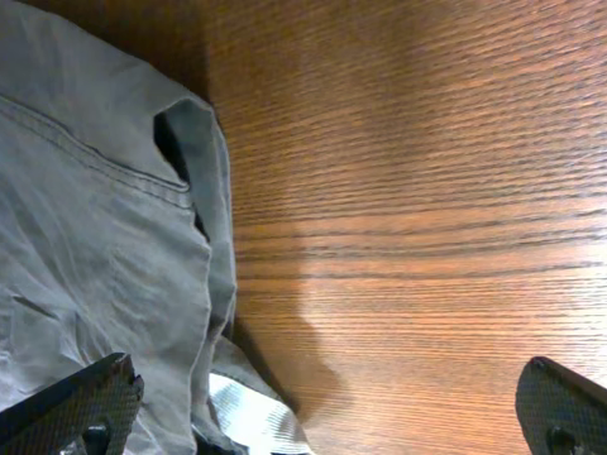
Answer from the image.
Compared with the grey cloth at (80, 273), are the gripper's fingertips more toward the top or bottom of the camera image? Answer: bottom
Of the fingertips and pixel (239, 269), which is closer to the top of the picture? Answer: pixel (239, 269)
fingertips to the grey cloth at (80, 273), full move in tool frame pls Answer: 138 mm left, 46 mm down and 121 mm forward
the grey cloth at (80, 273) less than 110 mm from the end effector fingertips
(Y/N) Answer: N
